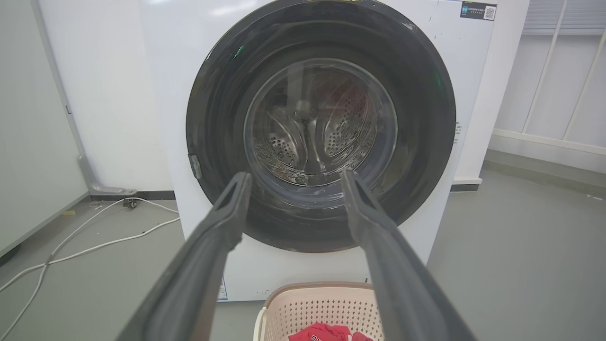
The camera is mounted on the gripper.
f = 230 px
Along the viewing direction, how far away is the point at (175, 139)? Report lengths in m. 0.442 m
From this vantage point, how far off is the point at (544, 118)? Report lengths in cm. 136.4 cm
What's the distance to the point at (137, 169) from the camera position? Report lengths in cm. 108.6 cm
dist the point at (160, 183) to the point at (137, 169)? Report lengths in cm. 11.9 cm
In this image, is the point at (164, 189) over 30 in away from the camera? Yes
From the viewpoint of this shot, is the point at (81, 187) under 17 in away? No
